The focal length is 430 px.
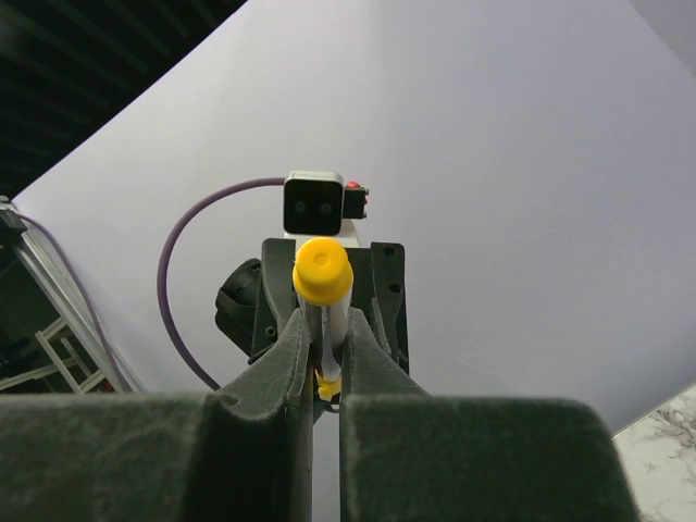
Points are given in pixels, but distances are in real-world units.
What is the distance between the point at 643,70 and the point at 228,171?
0.683 meters

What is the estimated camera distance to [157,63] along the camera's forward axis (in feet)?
7.995

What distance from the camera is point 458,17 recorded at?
0.681m

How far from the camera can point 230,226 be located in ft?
2.439

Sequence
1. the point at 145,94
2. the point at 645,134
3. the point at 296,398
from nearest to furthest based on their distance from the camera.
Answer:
the point at 296,398 → the point at 645,134 → the point at 145,94

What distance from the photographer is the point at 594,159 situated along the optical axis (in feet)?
2.187

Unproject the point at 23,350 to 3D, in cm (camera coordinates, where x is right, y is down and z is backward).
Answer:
(-190.3, 50.7, -245.0)

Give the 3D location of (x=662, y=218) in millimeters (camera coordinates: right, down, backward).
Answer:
(488, -71, -659)

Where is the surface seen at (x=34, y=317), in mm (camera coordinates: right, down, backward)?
(-1829, 310, -2437)

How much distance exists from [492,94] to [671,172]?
0.303 meters

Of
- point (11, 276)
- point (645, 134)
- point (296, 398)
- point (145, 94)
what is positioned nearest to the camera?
point (296, 398)

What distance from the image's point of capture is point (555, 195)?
675mm

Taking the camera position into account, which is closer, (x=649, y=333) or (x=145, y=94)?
(x=649, y=333)

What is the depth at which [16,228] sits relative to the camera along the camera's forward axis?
76.9 cm

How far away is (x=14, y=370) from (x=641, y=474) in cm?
304.1

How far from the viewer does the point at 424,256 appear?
2.301 ft

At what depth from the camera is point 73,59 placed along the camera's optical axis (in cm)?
214.0

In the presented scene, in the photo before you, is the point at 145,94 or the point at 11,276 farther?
the point at 11,276

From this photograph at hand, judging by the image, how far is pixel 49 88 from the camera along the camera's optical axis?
2201 mm

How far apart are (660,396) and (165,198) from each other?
882 millimetres

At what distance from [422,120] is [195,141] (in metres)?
0.390

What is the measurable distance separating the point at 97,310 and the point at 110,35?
1997mm

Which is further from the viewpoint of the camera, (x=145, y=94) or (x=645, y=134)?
(x=145, y=94)
